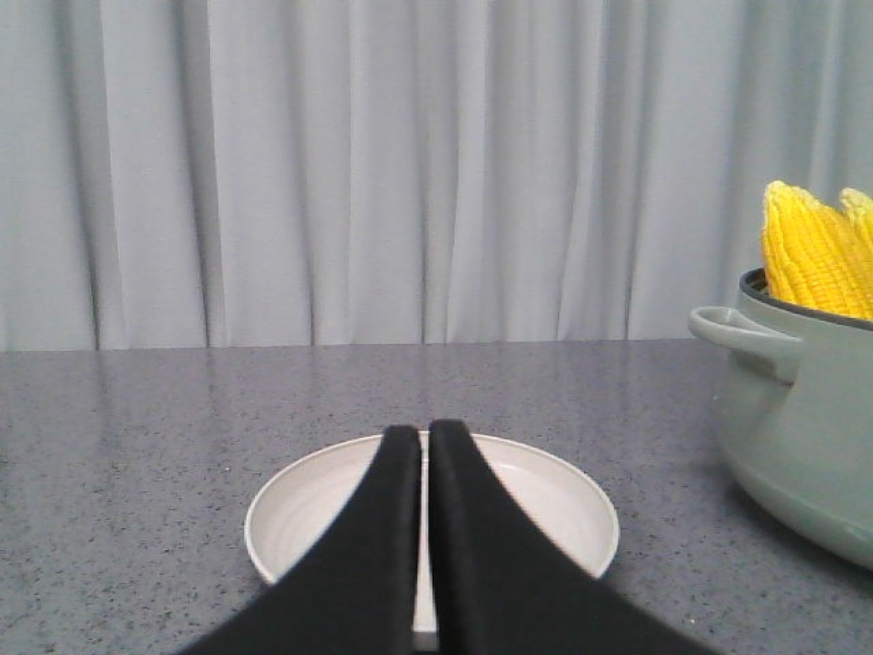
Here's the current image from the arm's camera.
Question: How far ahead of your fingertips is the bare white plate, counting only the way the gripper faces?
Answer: 21.5 cm from the fingertips.

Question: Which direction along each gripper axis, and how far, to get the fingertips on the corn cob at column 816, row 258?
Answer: It's 23.5 cm right, 5.3 cm down and 27.5 cm forward in the gripper's frame.

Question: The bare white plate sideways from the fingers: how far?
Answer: Close to 6.9 cm left.

